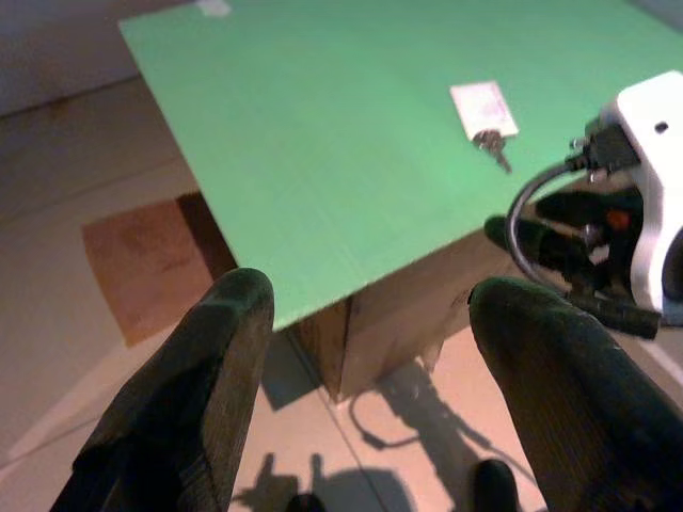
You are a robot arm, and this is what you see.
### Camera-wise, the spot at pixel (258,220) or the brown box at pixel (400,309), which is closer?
spot at pixel (258,220)

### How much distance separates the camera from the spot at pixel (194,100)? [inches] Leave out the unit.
16.2

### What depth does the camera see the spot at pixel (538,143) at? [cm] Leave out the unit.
41.2

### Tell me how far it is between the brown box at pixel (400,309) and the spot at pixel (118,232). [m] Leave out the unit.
0.666

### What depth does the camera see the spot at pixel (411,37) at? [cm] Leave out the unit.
47.4

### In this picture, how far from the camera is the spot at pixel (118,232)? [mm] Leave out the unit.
877

